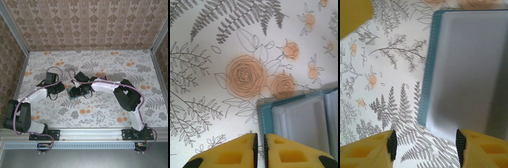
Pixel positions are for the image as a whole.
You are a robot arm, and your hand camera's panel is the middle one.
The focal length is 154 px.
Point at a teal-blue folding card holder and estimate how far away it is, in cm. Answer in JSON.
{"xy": [307, 123], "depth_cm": 15.6}
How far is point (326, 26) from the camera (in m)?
0.18
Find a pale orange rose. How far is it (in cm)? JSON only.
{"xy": [245, 75], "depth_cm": 14.3}
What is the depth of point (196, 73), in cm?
12.6
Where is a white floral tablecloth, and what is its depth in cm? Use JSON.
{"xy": [189, 67], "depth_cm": 12.4}
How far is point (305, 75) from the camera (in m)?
0.17
